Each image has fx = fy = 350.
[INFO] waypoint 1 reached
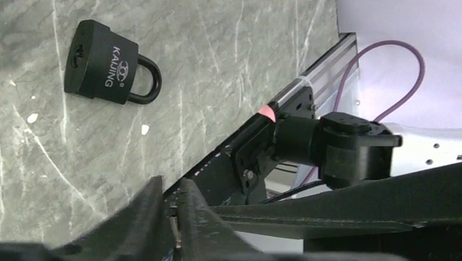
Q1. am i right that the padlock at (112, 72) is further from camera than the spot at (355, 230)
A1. yep

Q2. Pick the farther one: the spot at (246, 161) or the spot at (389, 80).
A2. That's the spot at (389, 80).

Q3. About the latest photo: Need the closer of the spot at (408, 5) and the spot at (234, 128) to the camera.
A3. Should be the spot at (234, 128).

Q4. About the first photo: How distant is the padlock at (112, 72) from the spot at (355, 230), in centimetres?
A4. They're about 20.1 centimetres apart.

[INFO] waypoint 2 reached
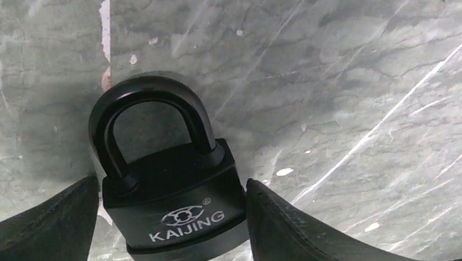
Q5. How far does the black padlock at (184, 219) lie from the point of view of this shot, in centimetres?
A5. 13.3 centimetres, roughly.

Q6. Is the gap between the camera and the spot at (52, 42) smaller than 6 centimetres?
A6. nope

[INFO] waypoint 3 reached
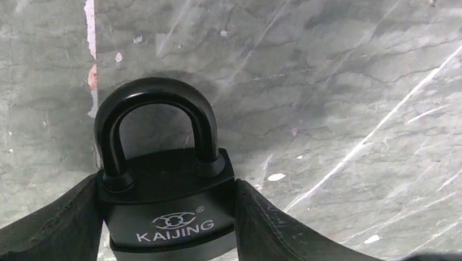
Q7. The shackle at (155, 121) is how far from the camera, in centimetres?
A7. It's 13.5 centimetres away.

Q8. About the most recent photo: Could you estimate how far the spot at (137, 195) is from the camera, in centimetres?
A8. Roughly 12.3 centimetres from the viewpoint.

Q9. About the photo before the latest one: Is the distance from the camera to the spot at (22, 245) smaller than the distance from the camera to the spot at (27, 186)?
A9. yep

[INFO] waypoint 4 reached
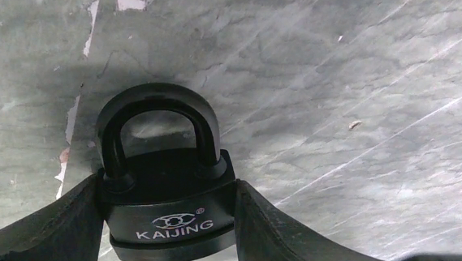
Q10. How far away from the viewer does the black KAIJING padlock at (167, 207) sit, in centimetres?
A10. 12.4 centimetres, roughly.

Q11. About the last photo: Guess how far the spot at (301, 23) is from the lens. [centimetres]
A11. The camera is 11.0 centimetres from the spot at (301, 23).

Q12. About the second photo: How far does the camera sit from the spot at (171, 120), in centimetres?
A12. That's 13.4 centimetres.

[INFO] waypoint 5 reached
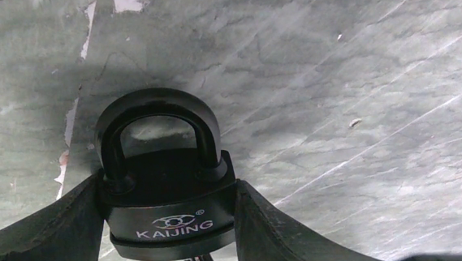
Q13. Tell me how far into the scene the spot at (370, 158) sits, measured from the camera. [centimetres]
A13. Its depth is about 19.1 centimetres.

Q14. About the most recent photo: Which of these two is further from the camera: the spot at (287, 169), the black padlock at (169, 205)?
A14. That's the spot at (287, 169).

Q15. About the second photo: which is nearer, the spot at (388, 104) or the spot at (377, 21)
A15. The spot at (377, 21), by the look of it.

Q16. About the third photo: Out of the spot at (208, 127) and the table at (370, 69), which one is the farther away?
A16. The table at (370, 69) sits farther back.

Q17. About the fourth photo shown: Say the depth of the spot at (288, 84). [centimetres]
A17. Estimated at 13.0 centimetres.

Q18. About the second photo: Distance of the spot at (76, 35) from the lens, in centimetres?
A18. The camera is 10.2 centimetres from the spot at (76, 35).

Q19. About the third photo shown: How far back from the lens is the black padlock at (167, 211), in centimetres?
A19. I'd say 12.6 centimetres.

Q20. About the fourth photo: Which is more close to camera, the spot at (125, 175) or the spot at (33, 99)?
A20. The spot at (33, 99), I think.

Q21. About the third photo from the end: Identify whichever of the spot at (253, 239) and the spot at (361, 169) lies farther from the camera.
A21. The spot at (361, 169) is farther.

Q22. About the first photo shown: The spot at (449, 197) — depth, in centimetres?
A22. Approximately 13.7 centimetres.

